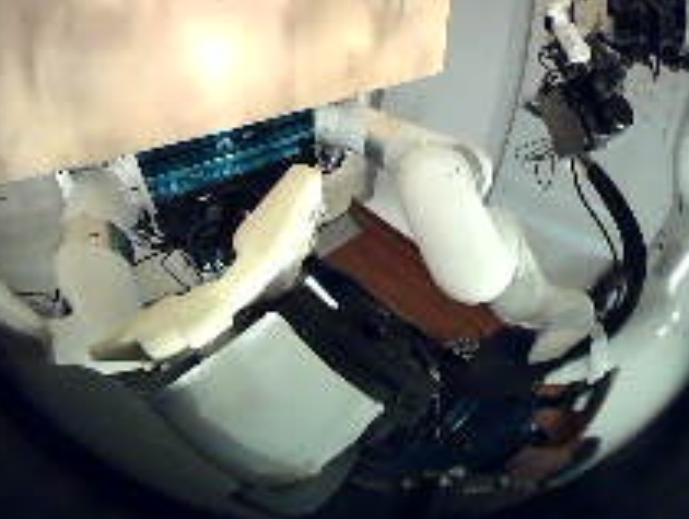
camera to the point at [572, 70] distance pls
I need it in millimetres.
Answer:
131 millimetres.
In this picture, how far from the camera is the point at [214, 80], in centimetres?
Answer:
24.1 centimetres.
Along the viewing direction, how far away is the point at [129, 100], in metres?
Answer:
0.202 metres.
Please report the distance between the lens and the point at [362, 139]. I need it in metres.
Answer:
0.397 metres.
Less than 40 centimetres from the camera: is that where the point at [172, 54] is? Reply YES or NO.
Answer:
YES.
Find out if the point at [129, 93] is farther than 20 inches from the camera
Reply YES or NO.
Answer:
NO.
